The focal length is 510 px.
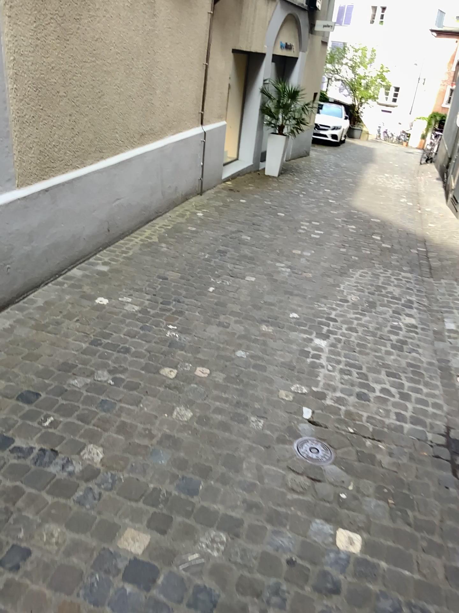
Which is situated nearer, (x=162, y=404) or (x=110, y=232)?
(x=162, y=404)

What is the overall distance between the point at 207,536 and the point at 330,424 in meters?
0.94

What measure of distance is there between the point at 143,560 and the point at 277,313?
85.3 inches

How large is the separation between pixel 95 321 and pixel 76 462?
48.9 inches

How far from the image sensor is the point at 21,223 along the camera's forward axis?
3.07 meters

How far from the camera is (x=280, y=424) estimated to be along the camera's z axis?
247cm

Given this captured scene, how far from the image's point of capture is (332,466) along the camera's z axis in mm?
2232

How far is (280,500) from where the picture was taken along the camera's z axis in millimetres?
2012

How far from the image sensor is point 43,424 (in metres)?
2.22

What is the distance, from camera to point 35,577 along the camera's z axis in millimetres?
1567

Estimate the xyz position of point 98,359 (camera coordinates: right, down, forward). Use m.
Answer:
(-0.71, 0.32, 2.76)

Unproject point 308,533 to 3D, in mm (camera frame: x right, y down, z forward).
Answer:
(294, 862, 1873)

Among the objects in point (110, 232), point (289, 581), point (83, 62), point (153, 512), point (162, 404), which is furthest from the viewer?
point (110, 232)

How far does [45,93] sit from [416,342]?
113 inches

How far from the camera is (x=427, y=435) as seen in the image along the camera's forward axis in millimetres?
2529

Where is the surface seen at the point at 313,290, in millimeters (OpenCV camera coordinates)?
(684, -81, 4109)

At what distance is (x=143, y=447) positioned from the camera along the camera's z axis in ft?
7.15

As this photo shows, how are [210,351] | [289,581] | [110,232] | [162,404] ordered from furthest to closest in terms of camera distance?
1. [110,232]
2. [210,351]
3. [162,404]
4. [289,581]

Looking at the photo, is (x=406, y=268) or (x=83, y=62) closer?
(x=83, y=62)

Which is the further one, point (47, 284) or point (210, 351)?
point (47, 284)

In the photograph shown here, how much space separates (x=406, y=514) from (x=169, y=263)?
9.06 ft

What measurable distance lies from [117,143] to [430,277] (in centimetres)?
307

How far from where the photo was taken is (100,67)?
3.67 m
